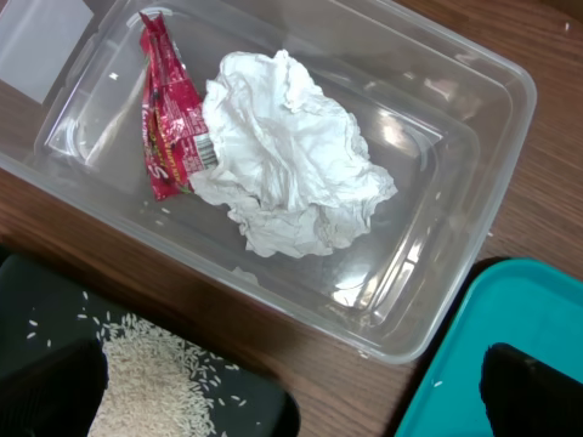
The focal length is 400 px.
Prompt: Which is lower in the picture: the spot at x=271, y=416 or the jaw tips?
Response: In the picture, the spot at x=271, y=416 appears lower than the jaw tips.

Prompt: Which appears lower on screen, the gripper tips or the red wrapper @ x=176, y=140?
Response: In the image, the gripper tips appear lower than the red wrapper @ x=176, y=140.

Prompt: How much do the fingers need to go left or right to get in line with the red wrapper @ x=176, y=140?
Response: Maybe 8.9 centimetres to the left.

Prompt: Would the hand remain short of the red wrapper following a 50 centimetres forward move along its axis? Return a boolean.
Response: false

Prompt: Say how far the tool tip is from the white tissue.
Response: The gap is 20.2 centimetres.

